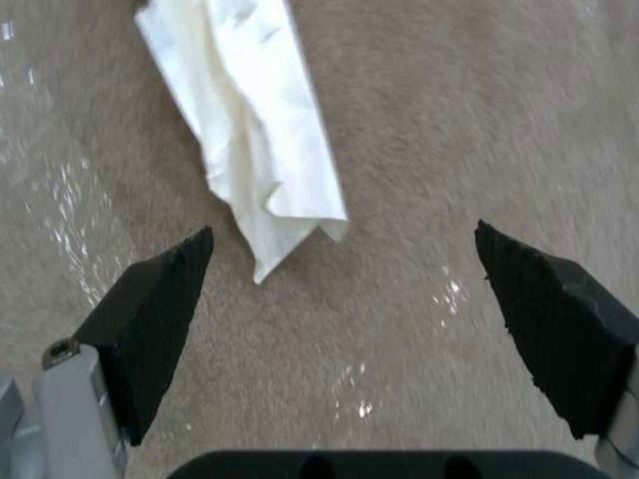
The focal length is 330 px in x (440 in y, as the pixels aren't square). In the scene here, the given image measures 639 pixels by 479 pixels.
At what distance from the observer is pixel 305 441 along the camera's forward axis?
0.238m

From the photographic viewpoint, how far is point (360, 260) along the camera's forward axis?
0.830 ft

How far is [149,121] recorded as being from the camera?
0.201 metres

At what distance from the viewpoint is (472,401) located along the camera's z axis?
0.294 meters

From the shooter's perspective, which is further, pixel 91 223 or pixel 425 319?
pixel 425 319

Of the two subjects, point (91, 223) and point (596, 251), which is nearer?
point (91, 223)

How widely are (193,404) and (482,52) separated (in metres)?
0.324

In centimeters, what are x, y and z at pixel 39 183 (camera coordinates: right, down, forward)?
(-15.8, -2.4, 18.2)

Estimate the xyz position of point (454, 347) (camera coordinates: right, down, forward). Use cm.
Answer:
(12.0, 7.2, 28.6)

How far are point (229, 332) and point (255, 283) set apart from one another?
1.19 inches

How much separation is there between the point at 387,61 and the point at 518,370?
9.98 inches

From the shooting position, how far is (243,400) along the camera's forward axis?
0.222m

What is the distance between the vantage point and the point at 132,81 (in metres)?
0.198

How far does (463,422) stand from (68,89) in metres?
0.350

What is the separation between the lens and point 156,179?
0.665ft

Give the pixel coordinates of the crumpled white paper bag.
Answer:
[249,134]

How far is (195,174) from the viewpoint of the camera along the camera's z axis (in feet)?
0.691
